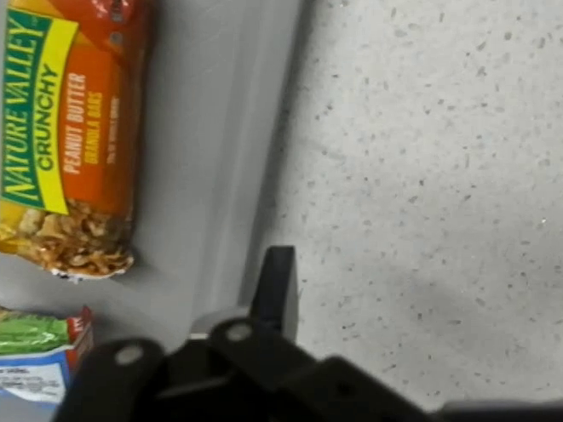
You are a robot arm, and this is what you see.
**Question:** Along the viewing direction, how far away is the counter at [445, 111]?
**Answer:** 22.3 cm

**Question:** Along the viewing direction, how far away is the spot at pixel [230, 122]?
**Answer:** 22.8 cm

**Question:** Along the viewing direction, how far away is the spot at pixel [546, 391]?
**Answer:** 26.0 cm

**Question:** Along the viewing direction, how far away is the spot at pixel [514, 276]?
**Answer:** 24.3 cm

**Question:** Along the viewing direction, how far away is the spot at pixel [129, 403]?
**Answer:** 9.6 cm

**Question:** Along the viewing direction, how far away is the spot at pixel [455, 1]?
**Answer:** 20.9 cm

